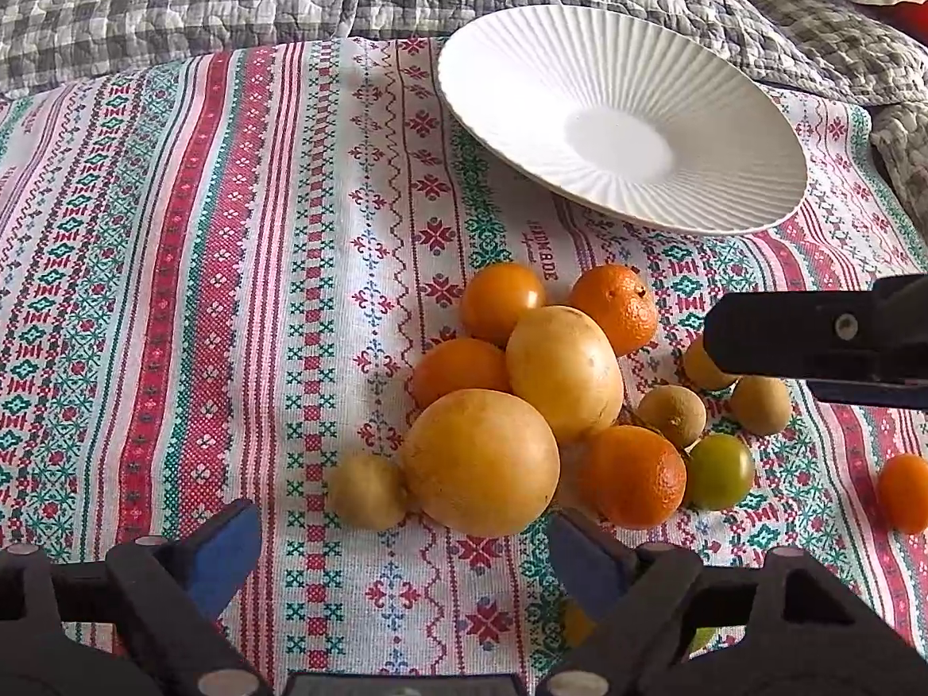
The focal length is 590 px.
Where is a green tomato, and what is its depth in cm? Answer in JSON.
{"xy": [720, 469], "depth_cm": 18.9}
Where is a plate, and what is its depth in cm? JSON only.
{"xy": [613, 110], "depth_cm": 31.6}
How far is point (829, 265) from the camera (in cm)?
25.7
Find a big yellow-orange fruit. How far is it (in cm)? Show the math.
Position in the image: (481, 451)
Edges: (408, 433), (555, 490)
Size in the image = sqrt((555 - 408)^2 + (490 - 433)^2) = 158 px
Real size ≈ 5.0 cm
Distance from the camera = focal length * real size / size in the image = 590 * 5.0 / 158 = 18.7 cm
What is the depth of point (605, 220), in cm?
27.4
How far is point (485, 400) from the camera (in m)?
0.180
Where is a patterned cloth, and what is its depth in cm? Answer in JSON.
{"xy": [102, 311], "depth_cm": 24.2}
